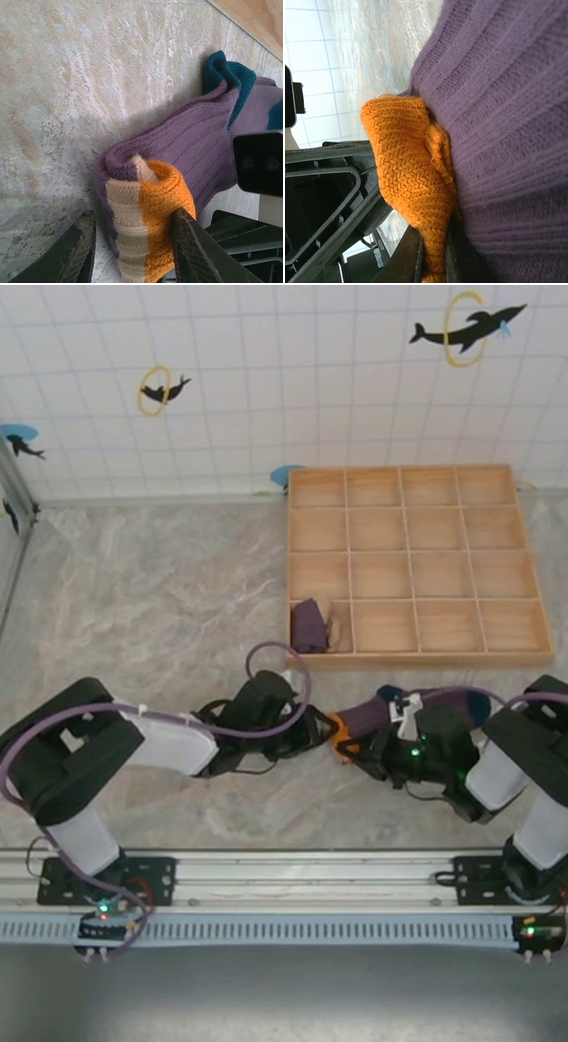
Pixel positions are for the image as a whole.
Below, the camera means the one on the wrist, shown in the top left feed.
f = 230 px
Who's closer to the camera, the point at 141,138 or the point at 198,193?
The point at 141,138.

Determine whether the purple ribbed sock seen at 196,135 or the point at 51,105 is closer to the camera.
The point at 51,105.

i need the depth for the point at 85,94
3.5 inches.

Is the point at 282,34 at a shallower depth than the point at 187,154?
No.

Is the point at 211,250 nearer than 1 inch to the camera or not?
No.

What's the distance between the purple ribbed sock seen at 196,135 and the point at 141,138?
1.8 inches.

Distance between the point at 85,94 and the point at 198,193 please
3.8 inches.

